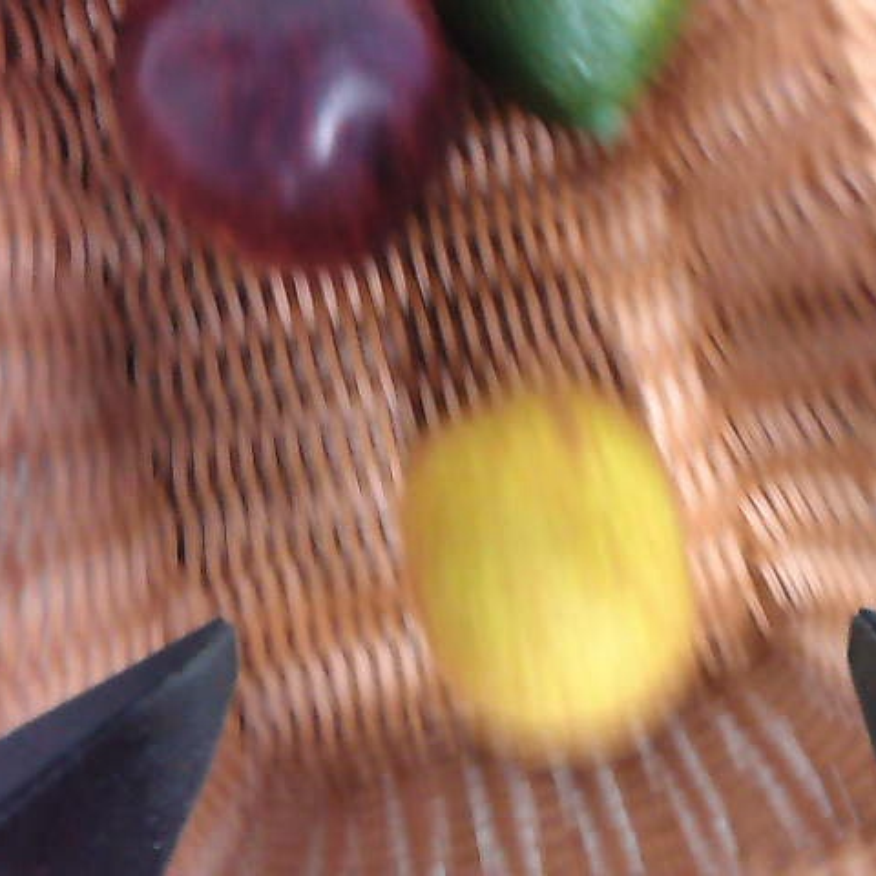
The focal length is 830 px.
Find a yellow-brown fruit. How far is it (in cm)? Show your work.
Location: (550, 568)
Opposite edges: (419, 610), (681, 535)
Span in the image = sqrt((681 - 419)^2 + (610 - 535)^2) = 273 px
Real span ≈ 5.5 cm
Depth = focal length * real span / span in the image = 830 * 5.5 / 273 = 16.7 cm
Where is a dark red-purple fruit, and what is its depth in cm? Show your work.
Location: (287, 119)
Opposite edges: (123, 133), (448, 133)
Span in the image = 448 - 123 = 325 px
Real span ≈ 5.7 cm
Depth = focal length * real span / span in the image = 830 * 5.7 / 325 = 14.6 cm
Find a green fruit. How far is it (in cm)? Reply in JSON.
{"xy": [570, 44], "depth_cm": 15.5}
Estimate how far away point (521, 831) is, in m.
0.17
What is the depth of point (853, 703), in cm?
17.5
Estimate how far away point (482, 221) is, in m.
0.20
